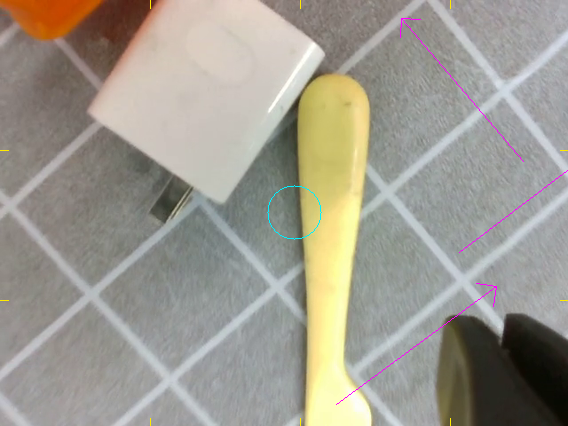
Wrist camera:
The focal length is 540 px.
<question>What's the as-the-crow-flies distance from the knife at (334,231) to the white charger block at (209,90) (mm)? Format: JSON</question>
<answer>{"answer_mm": 58}</answer>
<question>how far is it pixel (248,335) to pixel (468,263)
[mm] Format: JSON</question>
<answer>{"answer_mm": 76}</answer>
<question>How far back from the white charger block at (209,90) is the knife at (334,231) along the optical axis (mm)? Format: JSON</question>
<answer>{"answer_mm": 25}</answer>
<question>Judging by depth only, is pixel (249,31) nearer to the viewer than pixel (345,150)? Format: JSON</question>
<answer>{"answer": true}</answer>
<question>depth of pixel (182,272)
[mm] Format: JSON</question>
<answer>{"answer_mm": 177}</answer>
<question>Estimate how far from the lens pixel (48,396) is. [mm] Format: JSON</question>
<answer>{"answer_mm": 181}</answer>
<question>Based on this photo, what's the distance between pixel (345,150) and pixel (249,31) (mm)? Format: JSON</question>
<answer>{"answer_mm": 45}</answer>
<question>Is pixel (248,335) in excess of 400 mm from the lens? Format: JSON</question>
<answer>{"answer": false}</answer>
